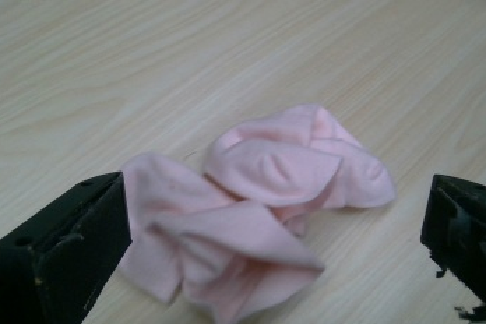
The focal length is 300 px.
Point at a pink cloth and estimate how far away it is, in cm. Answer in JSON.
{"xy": [217, 247], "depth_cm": 15.1}
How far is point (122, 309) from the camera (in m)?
0.153
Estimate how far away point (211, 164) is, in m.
0.178
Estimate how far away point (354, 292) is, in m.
0.170
